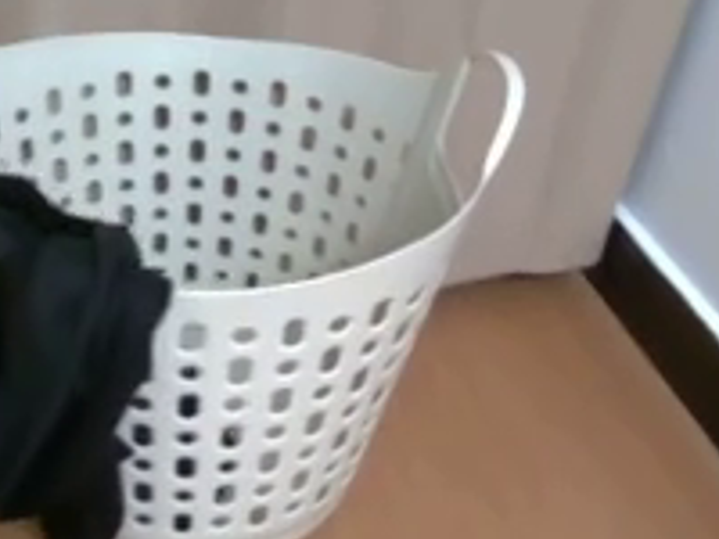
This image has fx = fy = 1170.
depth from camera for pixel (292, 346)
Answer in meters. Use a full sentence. The z-distance from the camera to pixel (292, 346) is 0.825 m.
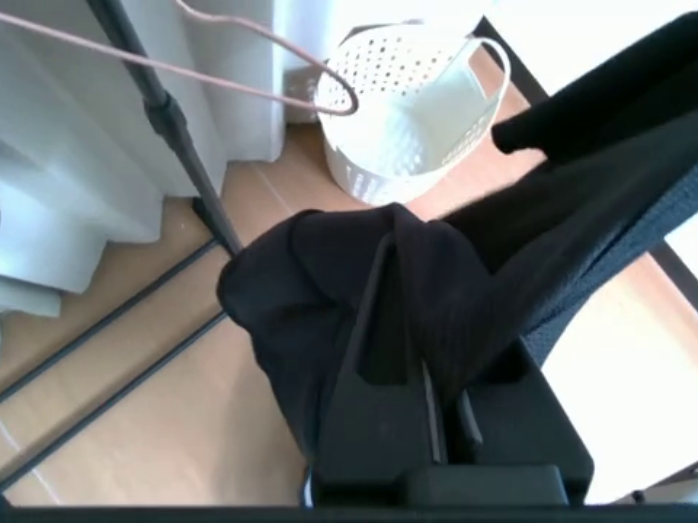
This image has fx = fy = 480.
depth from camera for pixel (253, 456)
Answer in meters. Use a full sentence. The z-distance from the camera to pixel (253, 456) is 1.213 m.
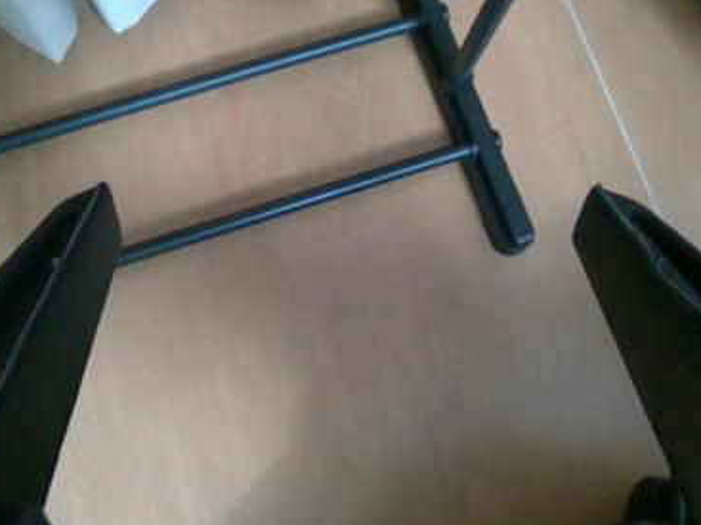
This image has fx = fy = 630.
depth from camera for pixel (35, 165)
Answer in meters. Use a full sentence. The z-distance from the camera to pixel (35, 165) is 0.684 m.
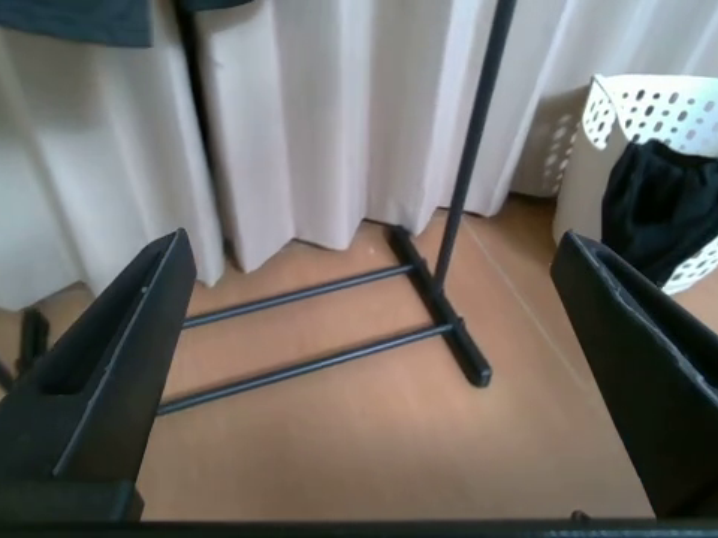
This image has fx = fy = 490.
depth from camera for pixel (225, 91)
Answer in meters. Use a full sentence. The z-distance from the camera to pixel (225, 91) is 0.726 m.
